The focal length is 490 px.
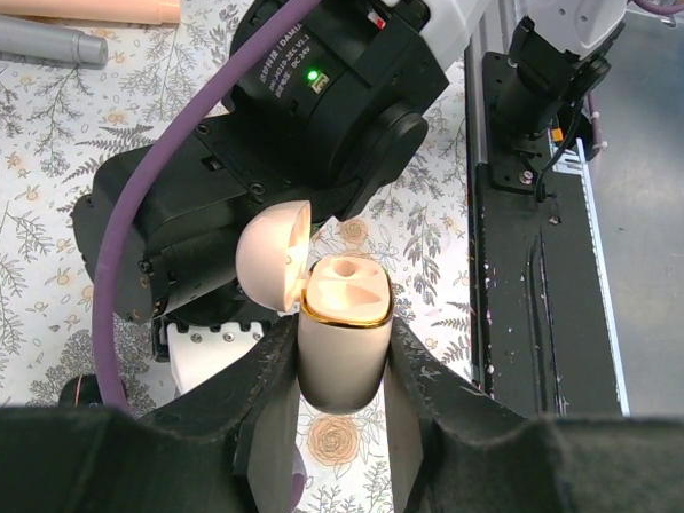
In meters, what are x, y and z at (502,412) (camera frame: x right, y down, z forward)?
(0.025, 0.025, 0.077)

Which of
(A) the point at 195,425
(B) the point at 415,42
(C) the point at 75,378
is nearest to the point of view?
(A) the point at 195,425

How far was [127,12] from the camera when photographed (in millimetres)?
521

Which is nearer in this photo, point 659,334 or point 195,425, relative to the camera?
point 195,425

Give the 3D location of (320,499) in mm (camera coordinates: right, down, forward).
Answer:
(-16, 179, 358)

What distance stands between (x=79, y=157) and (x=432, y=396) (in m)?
0.465

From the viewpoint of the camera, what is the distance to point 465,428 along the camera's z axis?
0.069 m

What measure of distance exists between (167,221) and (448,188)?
37.6 centimetres

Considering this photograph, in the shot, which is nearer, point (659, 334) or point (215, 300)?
point (215, 300)

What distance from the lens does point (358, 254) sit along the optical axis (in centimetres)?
45.5

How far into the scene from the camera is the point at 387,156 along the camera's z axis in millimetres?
201

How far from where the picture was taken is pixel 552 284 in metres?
0.470

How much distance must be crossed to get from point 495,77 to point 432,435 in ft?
1.935

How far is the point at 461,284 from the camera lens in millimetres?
458

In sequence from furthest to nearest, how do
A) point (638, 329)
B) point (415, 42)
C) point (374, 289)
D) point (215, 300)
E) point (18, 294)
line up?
point (638, 329) → point (18, 294) → point (215, 300) → point (415, 42) → point (374, 289)

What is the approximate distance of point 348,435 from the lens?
38.1cm

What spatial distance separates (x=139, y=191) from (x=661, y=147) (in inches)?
24.56

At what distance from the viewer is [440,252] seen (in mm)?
470

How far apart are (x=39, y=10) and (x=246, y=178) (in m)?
0.457

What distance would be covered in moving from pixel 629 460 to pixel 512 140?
1.810 ft

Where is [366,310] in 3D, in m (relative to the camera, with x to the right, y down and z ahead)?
(0.005, 0.012, 0.111)

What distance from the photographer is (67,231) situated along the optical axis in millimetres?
420

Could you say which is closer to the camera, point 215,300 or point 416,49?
point 416,49
